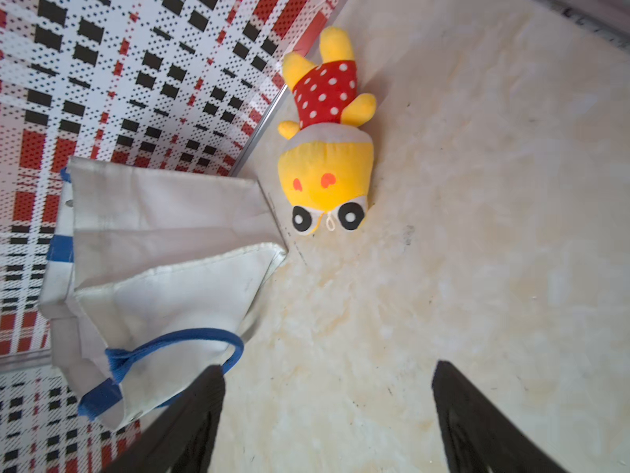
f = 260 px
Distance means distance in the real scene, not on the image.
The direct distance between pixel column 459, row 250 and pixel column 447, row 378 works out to 7 in.
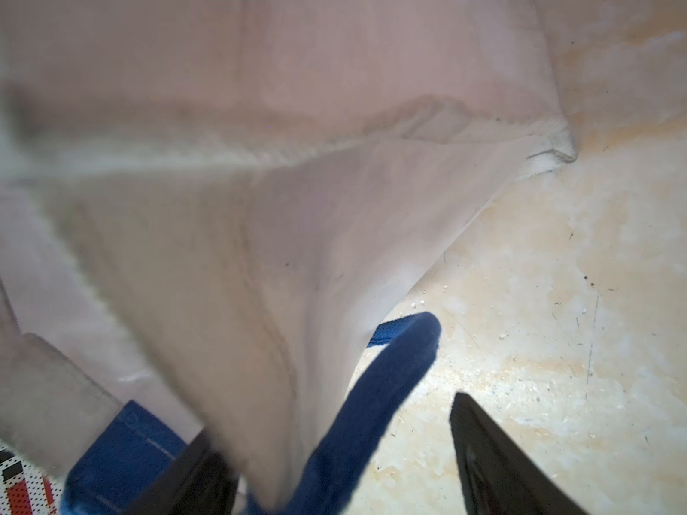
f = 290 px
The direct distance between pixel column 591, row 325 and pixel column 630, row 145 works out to 4 in.
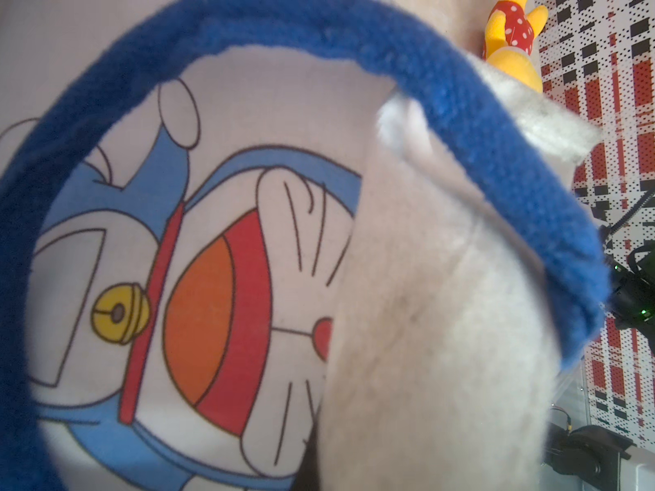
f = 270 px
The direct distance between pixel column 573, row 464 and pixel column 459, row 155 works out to 22 in.
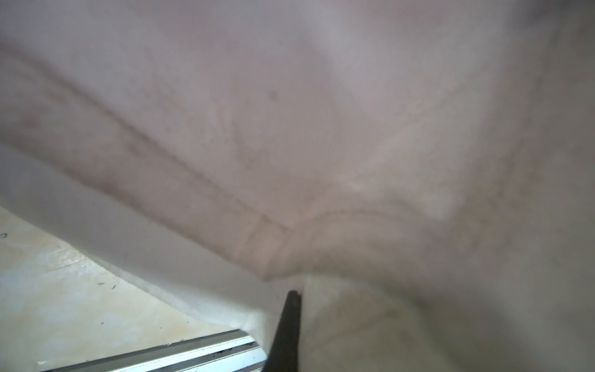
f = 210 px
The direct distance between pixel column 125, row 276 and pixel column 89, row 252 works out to 1 in.
